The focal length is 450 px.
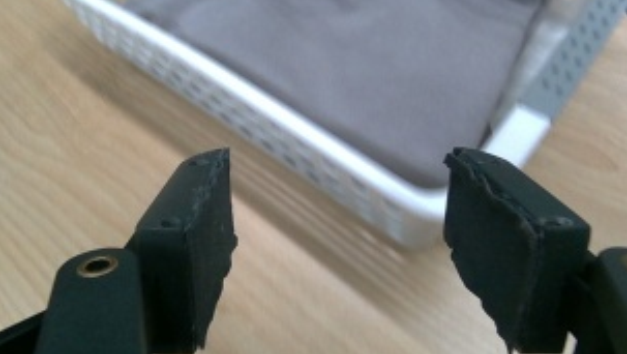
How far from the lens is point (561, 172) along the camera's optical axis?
0.20 metres

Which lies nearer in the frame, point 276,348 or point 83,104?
point 276,348

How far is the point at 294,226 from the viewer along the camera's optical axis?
0.687 feet

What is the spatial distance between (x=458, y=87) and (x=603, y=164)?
72 millimetres

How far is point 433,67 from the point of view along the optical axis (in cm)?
23.2

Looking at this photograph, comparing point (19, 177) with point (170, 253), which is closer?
point (170, 253)

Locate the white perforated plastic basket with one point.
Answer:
(321, 172)

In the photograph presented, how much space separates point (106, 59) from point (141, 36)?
0.313 ft

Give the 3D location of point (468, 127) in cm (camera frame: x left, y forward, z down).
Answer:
(-7.4, 21.5, -2.4)

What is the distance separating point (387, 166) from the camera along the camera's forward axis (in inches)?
8.35

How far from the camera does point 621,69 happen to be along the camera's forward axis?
0.22 meters

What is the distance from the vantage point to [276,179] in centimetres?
22.1

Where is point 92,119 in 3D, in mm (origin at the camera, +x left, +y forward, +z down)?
(129, 257, -34)

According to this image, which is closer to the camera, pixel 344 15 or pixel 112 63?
pixel 344 15

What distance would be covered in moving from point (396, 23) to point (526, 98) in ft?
0.41

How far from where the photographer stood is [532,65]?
0.23 meters

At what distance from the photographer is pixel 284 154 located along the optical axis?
0.20 metres

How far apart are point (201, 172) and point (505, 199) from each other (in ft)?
0.18
